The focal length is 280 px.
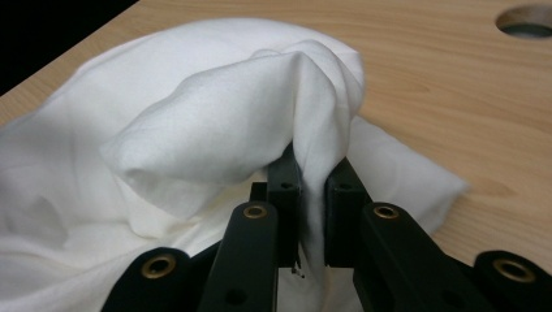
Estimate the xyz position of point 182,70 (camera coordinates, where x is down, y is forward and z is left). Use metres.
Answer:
(-0.049, 0.163, 0.053)

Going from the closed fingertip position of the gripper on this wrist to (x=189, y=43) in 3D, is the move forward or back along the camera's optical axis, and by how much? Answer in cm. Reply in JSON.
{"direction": "forward", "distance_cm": 5.3}

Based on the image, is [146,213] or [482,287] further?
[146,213]

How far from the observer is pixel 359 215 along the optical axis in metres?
0.08

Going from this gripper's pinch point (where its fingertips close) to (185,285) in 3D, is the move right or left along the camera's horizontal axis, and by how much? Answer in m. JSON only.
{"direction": "left", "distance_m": 0.026}

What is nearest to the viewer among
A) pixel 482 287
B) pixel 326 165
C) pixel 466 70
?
pixel 482 287

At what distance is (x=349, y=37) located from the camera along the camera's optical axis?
0.28m

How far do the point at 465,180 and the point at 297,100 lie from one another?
0.13 metres

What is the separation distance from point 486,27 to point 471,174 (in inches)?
6.03

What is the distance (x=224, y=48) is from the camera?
160 millimetres

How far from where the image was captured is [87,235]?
0.18 metres

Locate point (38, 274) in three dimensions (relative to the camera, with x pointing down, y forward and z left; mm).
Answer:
(72, 169, 142)

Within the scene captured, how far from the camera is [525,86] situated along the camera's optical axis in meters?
0.19

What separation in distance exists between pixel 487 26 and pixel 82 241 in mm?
351

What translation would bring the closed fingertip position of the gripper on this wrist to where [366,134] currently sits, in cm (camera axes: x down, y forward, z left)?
(-2.1, 8.3, -5.4)

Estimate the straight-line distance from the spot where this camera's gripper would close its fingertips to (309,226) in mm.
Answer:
30

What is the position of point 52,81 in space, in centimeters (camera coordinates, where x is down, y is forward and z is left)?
(-10.5, 39.4, 31.3)

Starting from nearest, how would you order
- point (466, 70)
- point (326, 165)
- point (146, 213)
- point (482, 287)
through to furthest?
1. point (482, 287)
2. point (326, 165)
3. point (146, 213)
4. point (466, 70)

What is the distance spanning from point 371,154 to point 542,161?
9.4 cm

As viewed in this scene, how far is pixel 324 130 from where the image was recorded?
0.292ft

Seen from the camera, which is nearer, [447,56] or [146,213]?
[146,213]

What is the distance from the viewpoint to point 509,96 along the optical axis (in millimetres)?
193

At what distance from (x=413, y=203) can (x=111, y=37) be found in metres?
0.48

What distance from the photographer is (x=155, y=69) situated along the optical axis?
0.17 metres

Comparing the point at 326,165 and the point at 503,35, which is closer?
the point at 326,165

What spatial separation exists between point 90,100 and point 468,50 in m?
0.28

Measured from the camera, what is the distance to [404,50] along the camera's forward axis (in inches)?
9.78
